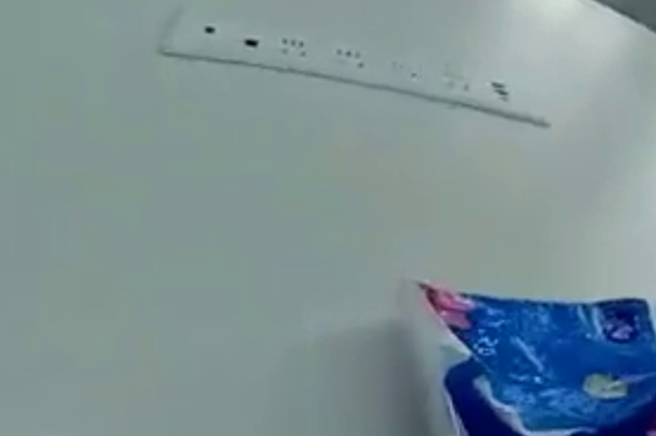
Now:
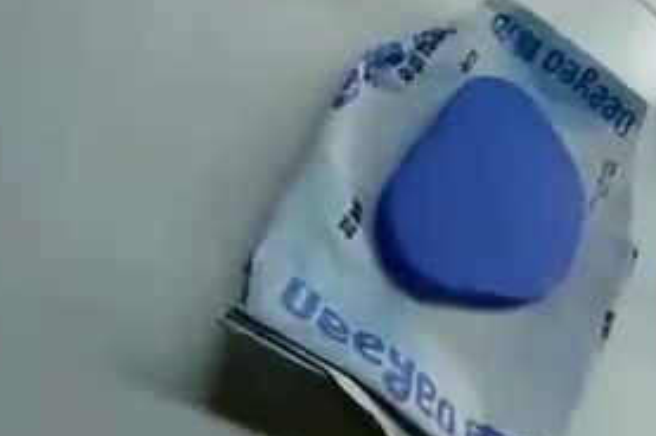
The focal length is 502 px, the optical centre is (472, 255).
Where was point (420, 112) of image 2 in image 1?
out of view
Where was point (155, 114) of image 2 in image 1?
out of view
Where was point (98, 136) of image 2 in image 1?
out of view
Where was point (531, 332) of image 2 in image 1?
out of view
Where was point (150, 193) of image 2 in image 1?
out of view
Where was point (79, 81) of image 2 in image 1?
out of view
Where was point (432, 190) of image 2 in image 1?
out of view
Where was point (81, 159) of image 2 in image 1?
out of view
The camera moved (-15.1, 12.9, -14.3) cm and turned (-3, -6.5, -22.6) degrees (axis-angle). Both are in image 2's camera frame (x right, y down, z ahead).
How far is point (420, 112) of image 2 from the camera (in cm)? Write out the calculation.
Same point in image 1: out of view, so can't triangulate
Depth: about 18.0 cm
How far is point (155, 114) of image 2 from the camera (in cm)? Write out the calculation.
Same point in image 1: out of view, so can't triangulate
Depth: about 12.5 cm
